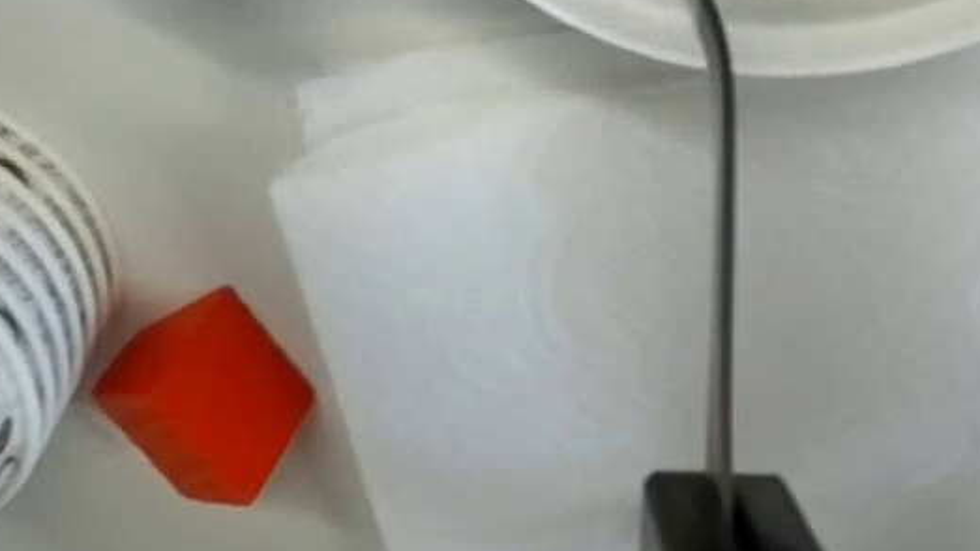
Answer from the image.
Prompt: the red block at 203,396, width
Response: Edge to edge, the red block at 203,396 spans 4.9 cm.

